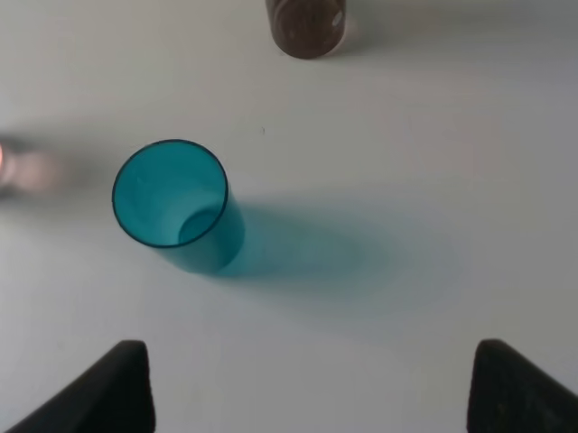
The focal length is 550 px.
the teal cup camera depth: 16.1 inches
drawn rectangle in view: No
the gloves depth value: Not in this picture
